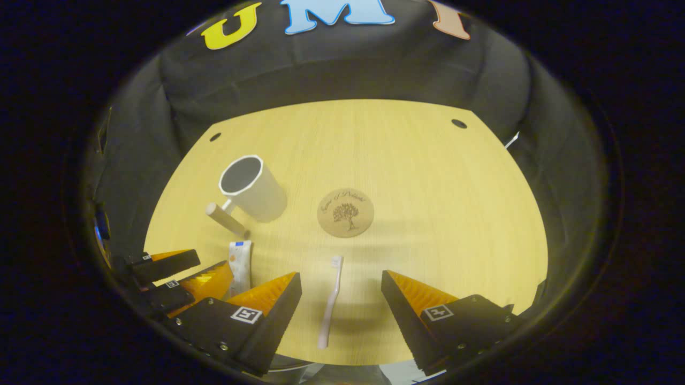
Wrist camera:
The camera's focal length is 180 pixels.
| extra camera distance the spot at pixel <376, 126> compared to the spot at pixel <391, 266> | 13.8 cm |
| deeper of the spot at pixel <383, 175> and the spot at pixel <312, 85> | the spot at pixel <312, 85> |
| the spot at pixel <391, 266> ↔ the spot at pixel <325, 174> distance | 16.8 cm |
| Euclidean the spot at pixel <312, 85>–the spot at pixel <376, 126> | 24.2 cm |
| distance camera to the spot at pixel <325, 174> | 25.0 cm |
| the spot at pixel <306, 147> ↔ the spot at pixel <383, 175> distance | 15.0 cm |
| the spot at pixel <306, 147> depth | 29.2 cm |
